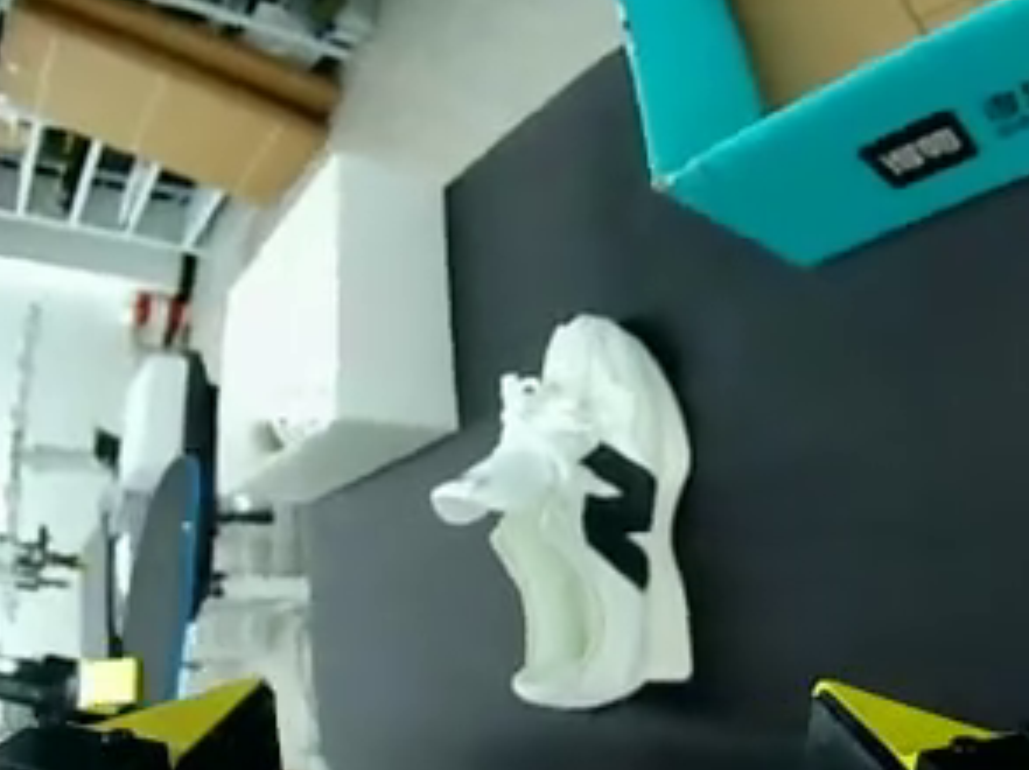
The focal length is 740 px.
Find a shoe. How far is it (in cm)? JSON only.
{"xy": [579, 519], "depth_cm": 48.9}
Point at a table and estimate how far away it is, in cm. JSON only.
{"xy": [544, 729], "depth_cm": 61.9}
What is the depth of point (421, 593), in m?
0.786
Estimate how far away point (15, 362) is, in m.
3.834
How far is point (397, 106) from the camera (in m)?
2.711
